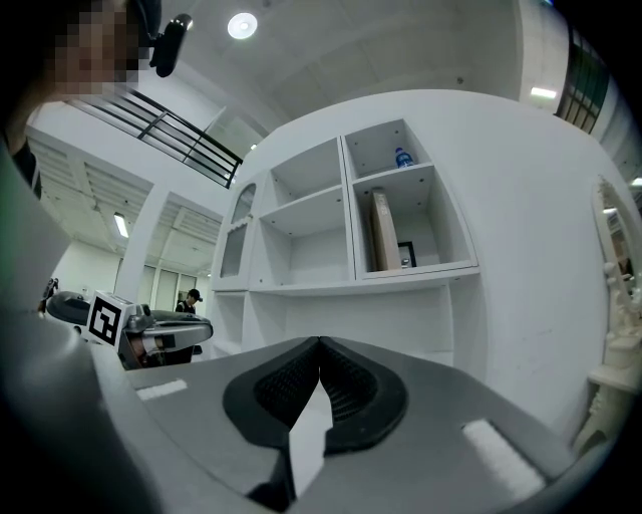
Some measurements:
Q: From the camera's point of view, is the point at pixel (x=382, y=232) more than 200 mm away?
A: Yes.
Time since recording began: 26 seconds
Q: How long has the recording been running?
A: The recording has been running for 26 seconds.
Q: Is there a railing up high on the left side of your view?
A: Yes, there is a dark railing up high on the left.
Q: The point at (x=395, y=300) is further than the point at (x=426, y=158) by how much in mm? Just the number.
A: 147
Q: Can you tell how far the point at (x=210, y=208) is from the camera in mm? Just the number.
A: 1654
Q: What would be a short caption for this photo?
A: Robot gripper facing white shelves
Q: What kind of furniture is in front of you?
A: A white shelving unit
